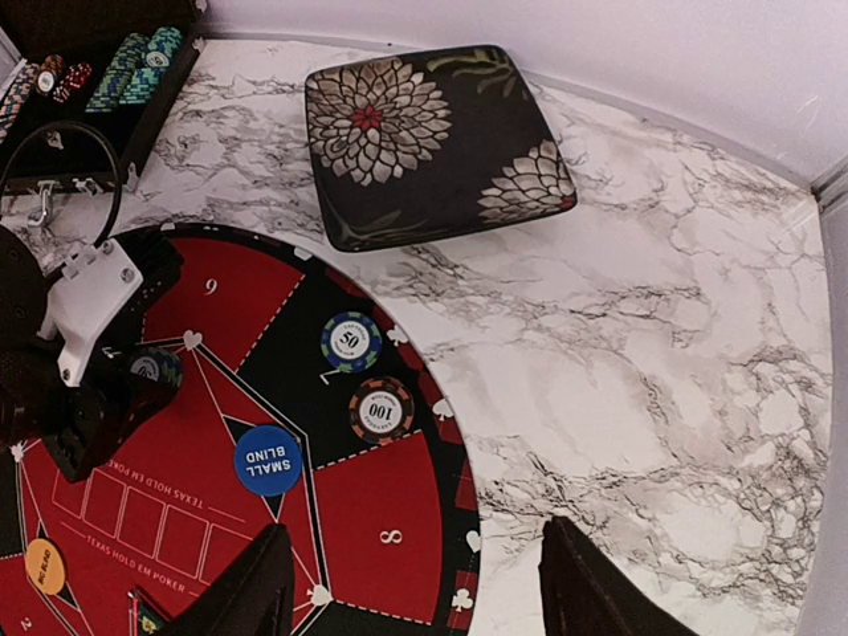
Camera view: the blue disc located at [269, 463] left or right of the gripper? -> Left, as far as I can tell.
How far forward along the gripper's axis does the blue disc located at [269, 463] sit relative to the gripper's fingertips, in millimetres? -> 152 millimetres ahead.
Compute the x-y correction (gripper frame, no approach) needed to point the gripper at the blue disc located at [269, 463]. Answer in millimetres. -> Move 96 millimetres left and 126 millimetres down.
